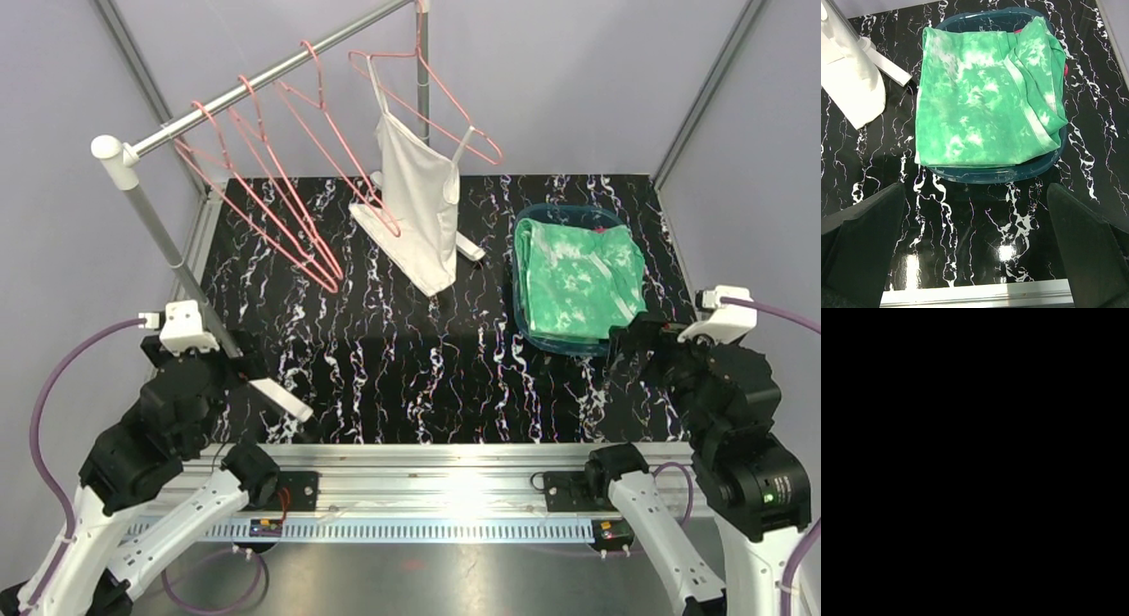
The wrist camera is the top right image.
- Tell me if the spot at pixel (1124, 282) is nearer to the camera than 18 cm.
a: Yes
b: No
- a
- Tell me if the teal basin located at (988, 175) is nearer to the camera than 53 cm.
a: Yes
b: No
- a
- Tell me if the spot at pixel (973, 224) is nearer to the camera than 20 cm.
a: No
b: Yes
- a
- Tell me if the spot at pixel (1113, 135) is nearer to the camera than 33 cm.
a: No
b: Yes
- a
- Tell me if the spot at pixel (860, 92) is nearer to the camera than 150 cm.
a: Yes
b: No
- a
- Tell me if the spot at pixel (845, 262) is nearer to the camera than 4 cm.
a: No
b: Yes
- a
